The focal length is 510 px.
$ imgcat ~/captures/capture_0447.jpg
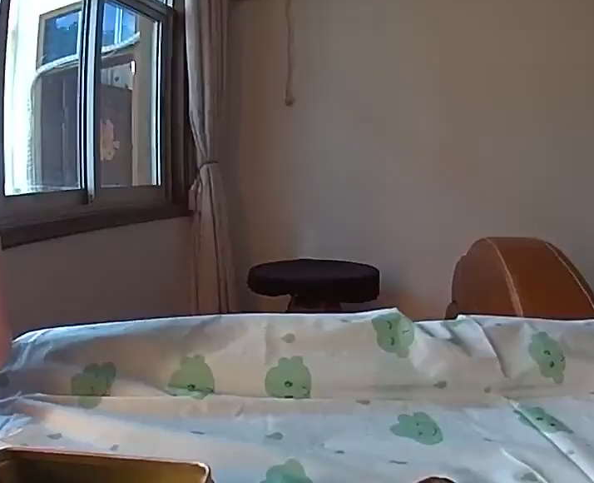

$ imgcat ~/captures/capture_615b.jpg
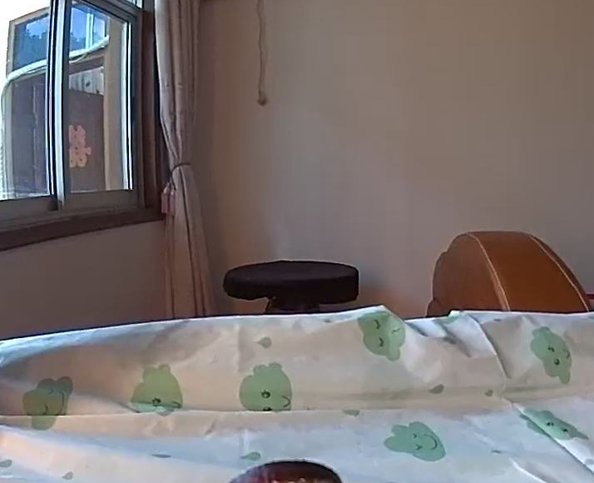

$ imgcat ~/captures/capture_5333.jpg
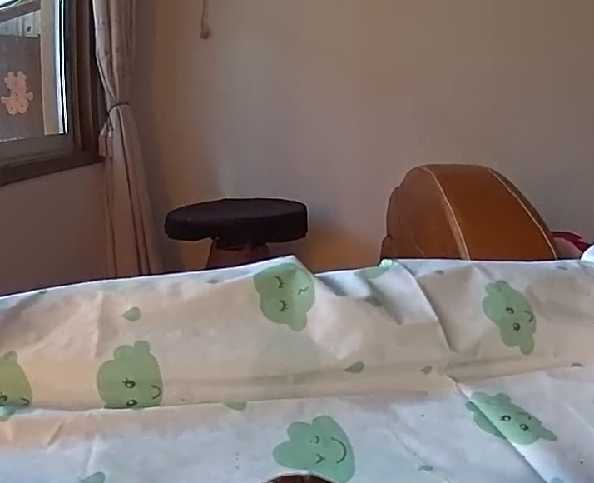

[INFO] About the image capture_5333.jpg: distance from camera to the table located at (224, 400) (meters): 0.30
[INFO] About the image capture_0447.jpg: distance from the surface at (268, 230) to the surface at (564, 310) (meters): 1.75
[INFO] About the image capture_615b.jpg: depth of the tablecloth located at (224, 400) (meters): 0.40
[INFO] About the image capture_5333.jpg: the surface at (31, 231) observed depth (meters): 1.70
